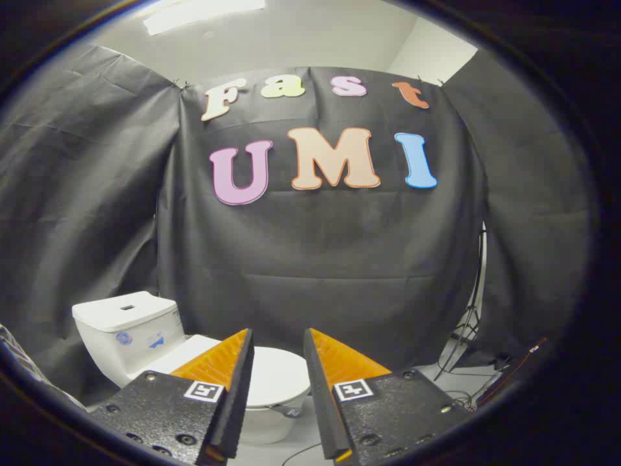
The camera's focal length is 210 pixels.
What depth would a depth sensor at the camera report for the spot at (210,125)? No need to be exact.
Roughly 758 mm.
Could you estimate how far the spot at (257,171) is from the camera? No need to be exact.
Approximately 743 mm.
Tell me how far into the scene the spot at (163,105) sits, measured from the camera. No need to be exact.
Close to 711 mm.
Which one is closer up, the spot at (305,325) or the spot at (385,115)?
I'd say the spot at (305,325).
Distance, the spot at (385,115) to the spot at (305,325)? No need to be exact.
The distance is about 1096 mm.
What's the spatial distance between the spot at (210,125) and the spot at (273,112)? No need to be exact.
I get 299 mm.
Depth estimate for the spot at (184,208), please. No need to be exact.
Estimated at 758 mm.
